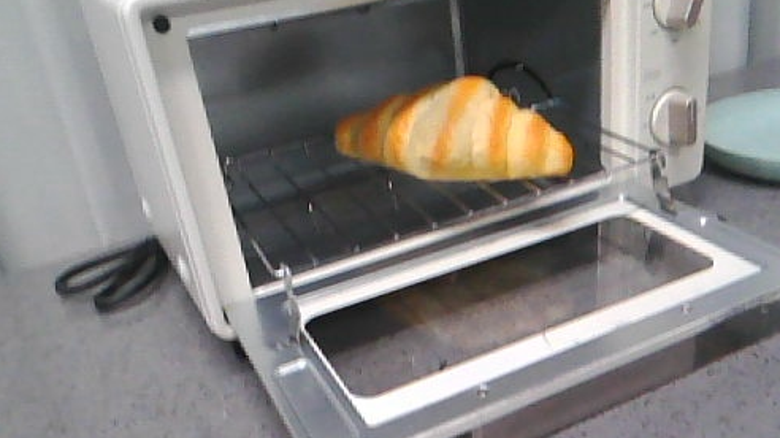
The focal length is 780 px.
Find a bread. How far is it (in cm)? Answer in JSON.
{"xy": [449, 130], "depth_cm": 45.2}
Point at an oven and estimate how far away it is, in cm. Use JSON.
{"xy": [408, 313], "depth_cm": 49.2}
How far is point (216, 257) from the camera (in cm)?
42.1
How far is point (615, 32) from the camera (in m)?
0.50
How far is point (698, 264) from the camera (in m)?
0.45
